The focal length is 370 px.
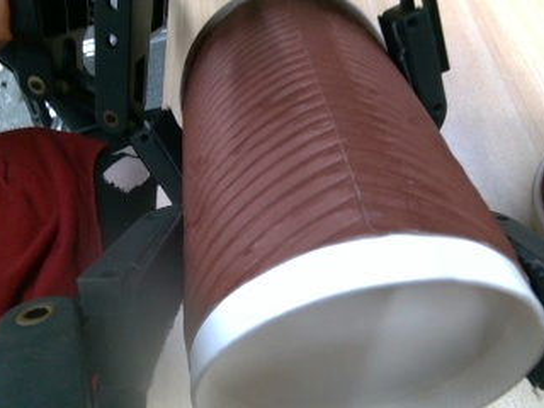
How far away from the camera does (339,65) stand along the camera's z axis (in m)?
0.07

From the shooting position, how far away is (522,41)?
191 millimetres

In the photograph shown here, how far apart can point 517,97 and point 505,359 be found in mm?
164

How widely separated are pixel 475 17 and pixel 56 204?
30.7 cm

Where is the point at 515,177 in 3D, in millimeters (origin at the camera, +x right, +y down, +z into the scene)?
(111, -12, 163)

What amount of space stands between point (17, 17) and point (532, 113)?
20.7cm

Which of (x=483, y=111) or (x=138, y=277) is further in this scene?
(x=483, y=111)

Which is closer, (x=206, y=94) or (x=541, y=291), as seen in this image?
(x=541, y=291)

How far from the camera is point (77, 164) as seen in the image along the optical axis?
31.8 cm

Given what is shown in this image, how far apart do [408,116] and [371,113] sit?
0.01 metres

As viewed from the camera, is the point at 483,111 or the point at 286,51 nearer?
the point at 286,51

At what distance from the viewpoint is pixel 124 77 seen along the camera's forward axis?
10.6 centimetres

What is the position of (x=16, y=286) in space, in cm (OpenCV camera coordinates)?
(-15.9, 5.1, 23.5)

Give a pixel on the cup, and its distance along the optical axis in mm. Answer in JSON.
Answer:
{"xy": [311, 204], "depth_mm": 52}

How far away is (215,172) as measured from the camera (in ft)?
0.22

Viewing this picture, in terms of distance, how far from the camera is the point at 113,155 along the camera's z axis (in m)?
0.33

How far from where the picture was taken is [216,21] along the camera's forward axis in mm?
99

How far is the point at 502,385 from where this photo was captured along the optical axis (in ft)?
0.22
